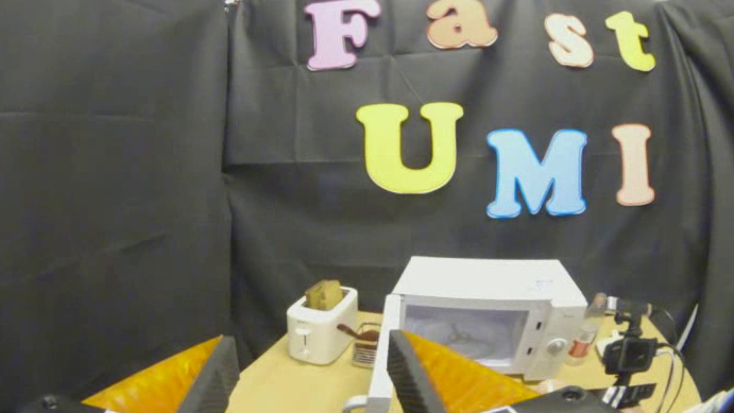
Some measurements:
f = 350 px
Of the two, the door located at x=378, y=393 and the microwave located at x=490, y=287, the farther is the microwave.
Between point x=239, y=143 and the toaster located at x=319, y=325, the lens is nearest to the toaster located at x=319, y=325.
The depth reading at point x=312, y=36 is 1160 mm.
